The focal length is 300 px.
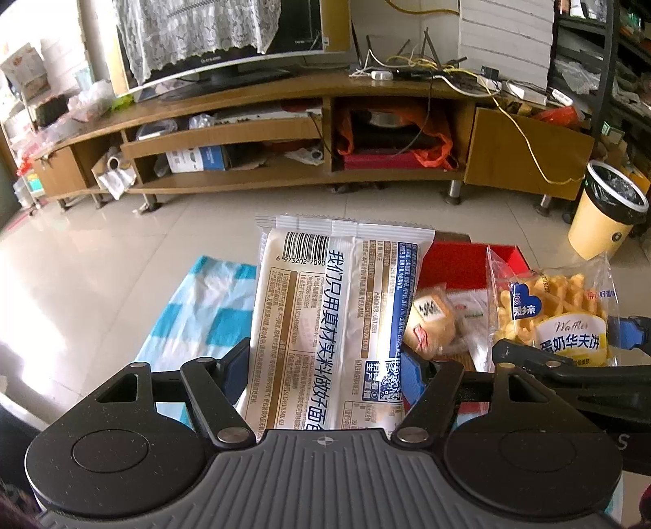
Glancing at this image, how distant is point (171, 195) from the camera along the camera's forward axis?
109.2 cm

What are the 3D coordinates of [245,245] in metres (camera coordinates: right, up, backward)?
(-0.229, 0.089, -0.857)

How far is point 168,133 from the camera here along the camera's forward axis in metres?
0.776

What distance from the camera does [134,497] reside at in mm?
36

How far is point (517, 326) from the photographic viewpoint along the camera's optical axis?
12.9 centimetres

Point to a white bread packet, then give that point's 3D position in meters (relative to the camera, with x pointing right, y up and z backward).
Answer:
[330, 318], at (0.002, -0.020, -0.141)

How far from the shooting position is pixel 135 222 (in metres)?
1.002

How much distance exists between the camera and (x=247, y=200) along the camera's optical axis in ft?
3.300

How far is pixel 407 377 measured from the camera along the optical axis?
0.400ft

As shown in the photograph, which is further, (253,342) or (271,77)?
(271,77)

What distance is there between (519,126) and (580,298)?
29.50 inches

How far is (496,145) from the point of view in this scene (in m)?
0.683

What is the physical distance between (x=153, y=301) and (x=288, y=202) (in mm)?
525

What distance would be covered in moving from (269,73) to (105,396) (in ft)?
3.485

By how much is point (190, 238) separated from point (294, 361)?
0.884 m

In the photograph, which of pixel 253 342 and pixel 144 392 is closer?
pixel 144 392

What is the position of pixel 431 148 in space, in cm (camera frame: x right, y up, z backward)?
(31.0, 37.3, -79.9)

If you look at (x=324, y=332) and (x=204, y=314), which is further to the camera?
(x=204, y=314)
